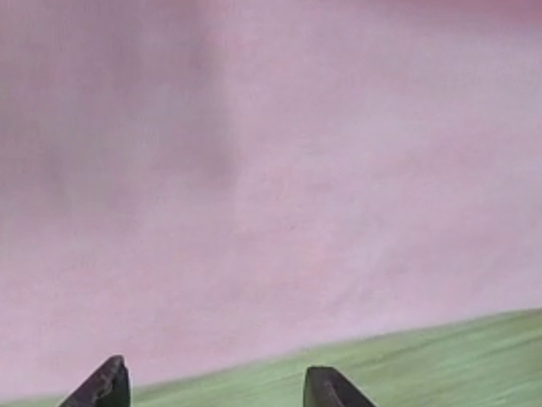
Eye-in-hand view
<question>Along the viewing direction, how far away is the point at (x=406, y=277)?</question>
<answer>about 22.8 centimetres</answer>
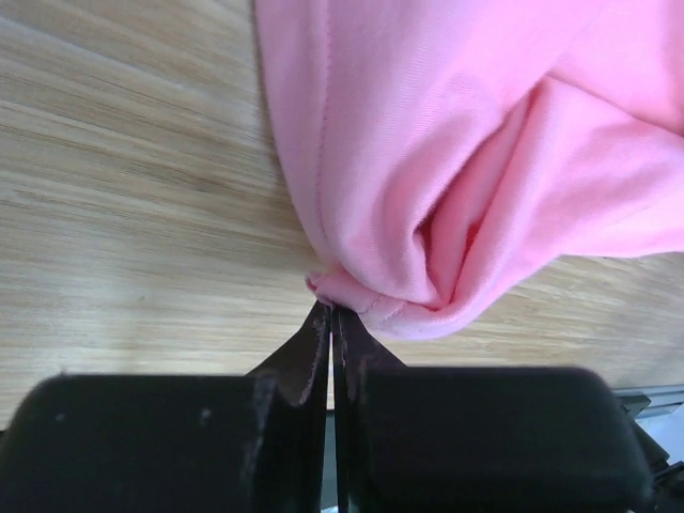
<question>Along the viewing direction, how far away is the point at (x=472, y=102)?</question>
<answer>about 13.1 centimetres</answer>
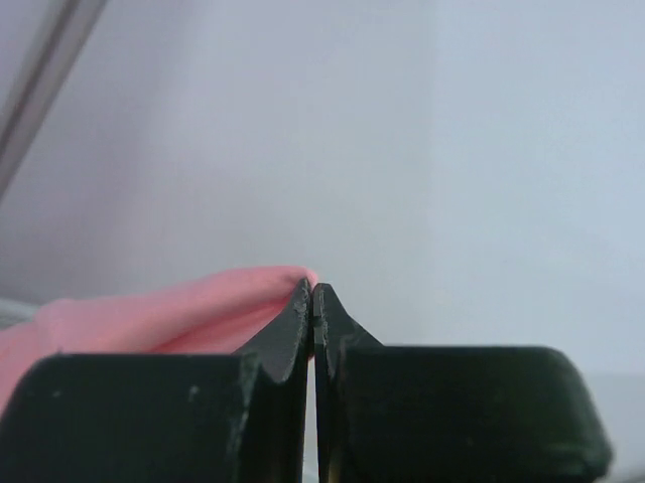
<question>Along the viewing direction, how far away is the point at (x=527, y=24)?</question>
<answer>about 39.5 centimetres</answer>
